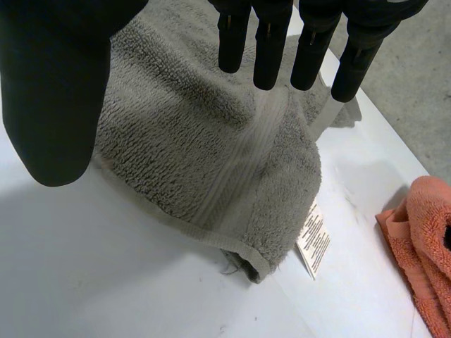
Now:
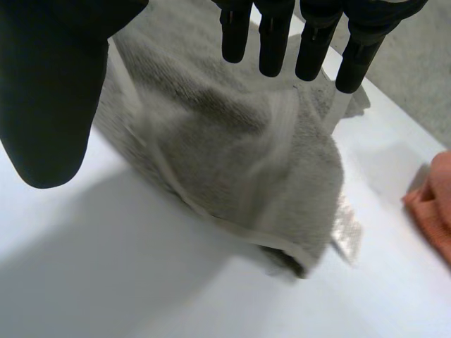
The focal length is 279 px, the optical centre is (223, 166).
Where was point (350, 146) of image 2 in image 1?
[334, 155]
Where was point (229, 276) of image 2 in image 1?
[179, 269]
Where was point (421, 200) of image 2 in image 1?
[394, 220]
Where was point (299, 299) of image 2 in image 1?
[250, 303]
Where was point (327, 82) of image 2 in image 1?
[321, 87]
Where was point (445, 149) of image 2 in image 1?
[427, 174]
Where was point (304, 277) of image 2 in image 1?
[257, 282]
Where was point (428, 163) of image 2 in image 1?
[408, 185]
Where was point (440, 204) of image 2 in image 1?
[411, 226]
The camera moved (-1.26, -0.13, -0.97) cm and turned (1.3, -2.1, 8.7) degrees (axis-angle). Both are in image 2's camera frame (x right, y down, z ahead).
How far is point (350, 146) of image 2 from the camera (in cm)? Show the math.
Same point in image 1: (334, 155)
Lens distortion: small
Corrected for the turn = (334, 155) rotated by (-1.3, 2.1, -8.7) degrees = (343, 144)
Disparity in x = 343 - 350 = -7 px, too small to triangulate
Estimated depth ≈ 31.6 cm
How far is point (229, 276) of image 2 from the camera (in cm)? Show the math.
Same point in image 1: (179, 269)
Lens distortion: small
Corrected for the turn = (179, 269) rotated by (-1.3, 2.1, -8.7) degrees = (206, 281)
Disparity in x = 206 - 229 = -23 px
Pixels from centre = 206 - 223 = -17 px
Depth = (focal length * move right - pixels from centre * move ahead) / disparity = (279 * (-1.26) - (-17) * (-0.97)) / (-23) = (-351.54 - 16.49) / (-23) = -368.03 / (-23) = 16.0 cm
